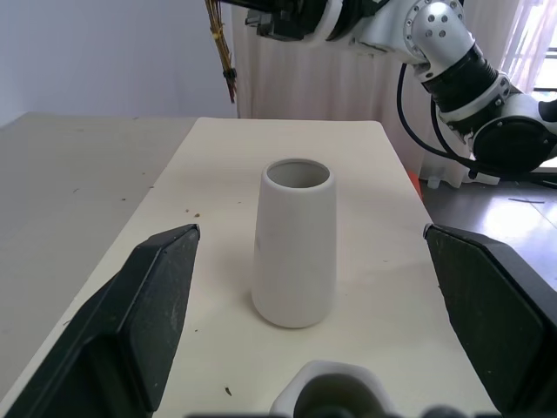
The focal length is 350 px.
**Question:** I need to know: is the spot at pixel (385, 279) nearer the camera than the spot at pixel (170, 343) is?
**Answer:** No.

**Question:** Give the depth of the spot at pixel (290, 222) relative to the camera. [centimetres]
**Answer:** 24.6

**Question:** Need depth of the spot at pixel (294, 35) from the camera. [centimetres]
**Answer:** 28.3

**Question:** Tell me the distance from the camera to the spot at pixel (200, 334). [centimetres]
**Answer:** 29.0

**Question:** Would the spot at pixel (226, 375) be farther from the viewpoint than the spot at pixel (536, 308)?
**Answer:** Yes.

